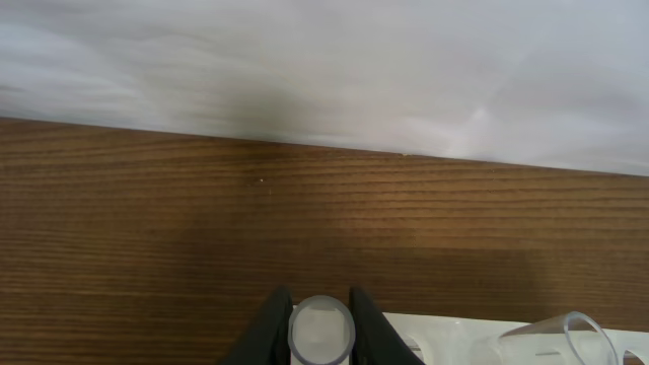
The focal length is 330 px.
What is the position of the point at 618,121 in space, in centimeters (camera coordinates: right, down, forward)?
(22.2, -4.6, 24.1)

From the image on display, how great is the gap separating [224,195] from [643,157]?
34.6cm

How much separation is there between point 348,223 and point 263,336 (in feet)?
0.57

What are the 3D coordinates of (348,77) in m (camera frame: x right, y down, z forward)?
(0.019, -0.069, 0.213)

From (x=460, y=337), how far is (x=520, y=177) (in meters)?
0.15

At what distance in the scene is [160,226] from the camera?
0.23 meters

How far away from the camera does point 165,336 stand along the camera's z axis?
19.2cm

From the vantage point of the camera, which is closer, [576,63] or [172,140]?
[576,63]

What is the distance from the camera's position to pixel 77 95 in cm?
23.9

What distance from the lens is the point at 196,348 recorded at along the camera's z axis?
0.19 metres

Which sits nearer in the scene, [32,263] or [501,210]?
[32,263]

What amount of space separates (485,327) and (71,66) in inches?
12.66

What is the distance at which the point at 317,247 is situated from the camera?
22.7 centimetres

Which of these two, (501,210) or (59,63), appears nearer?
(59,63)

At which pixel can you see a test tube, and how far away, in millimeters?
(321, 333), 76 millimeters

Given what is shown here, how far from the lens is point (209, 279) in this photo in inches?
8.28

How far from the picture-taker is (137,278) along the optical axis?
20.7 centimetres

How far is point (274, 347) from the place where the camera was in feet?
0.25
